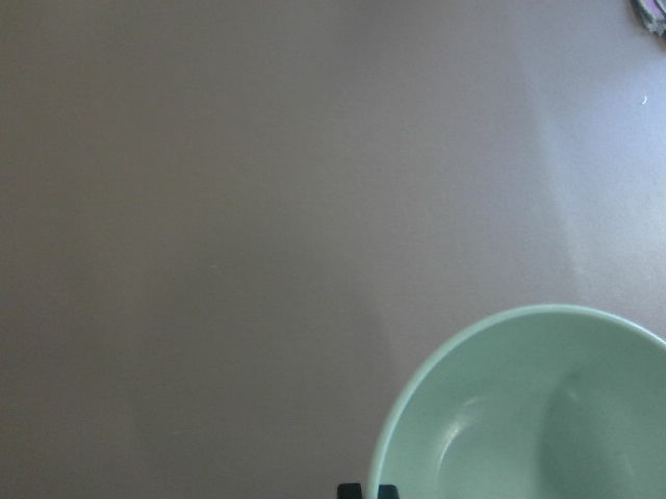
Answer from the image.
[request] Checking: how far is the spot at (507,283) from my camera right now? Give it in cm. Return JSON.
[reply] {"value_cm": 32.7}
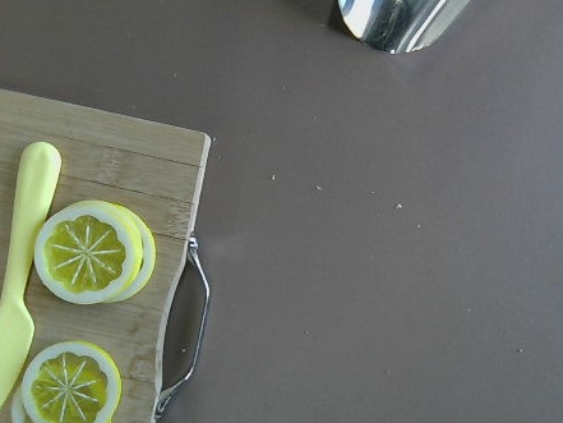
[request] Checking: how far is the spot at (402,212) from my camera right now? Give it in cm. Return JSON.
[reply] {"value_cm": 37.1}
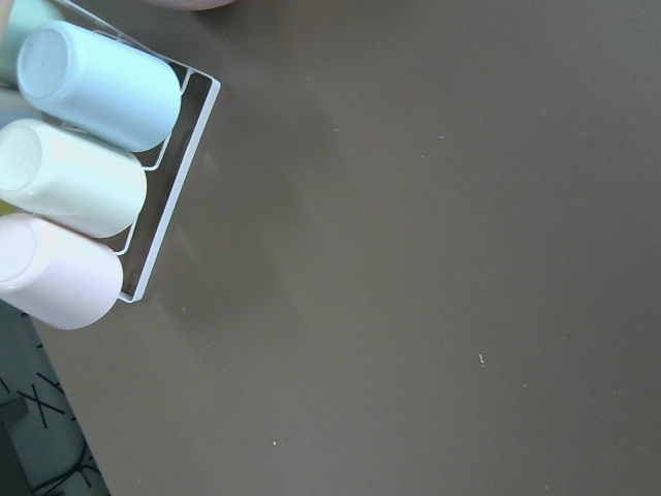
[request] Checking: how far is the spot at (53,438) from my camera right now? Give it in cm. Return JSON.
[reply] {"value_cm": 129.9}
